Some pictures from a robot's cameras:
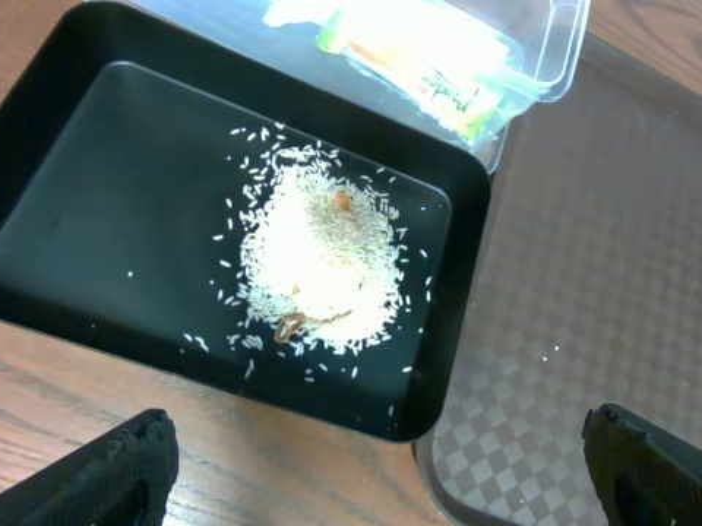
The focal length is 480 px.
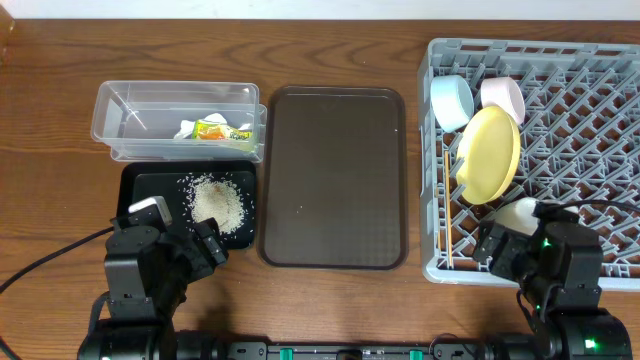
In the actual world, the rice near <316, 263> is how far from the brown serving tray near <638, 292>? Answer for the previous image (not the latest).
25.3 cm
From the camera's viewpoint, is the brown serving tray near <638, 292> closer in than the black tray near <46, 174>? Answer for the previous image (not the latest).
No
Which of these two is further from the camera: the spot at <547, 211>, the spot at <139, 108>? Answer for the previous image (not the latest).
The spot at <547, 211>
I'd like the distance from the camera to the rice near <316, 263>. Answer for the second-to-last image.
29.8 cm
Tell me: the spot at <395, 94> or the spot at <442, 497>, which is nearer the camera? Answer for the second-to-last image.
The spot at <442, 497>
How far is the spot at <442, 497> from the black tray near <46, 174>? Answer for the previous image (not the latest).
30.1 cm
